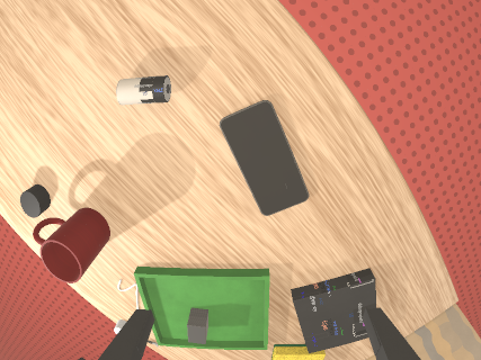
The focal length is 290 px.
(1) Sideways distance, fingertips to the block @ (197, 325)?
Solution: left by 3.9 inches
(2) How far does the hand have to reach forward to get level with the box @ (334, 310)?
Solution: 9.2 inches
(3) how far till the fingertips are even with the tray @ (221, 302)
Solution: 10.2 inches
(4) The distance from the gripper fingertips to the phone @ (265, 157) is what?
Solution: 10.3 inches
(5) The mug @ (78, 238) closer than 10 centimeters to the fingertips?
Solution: no
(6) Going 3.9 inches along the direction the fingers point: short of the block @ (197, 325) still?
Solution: yes
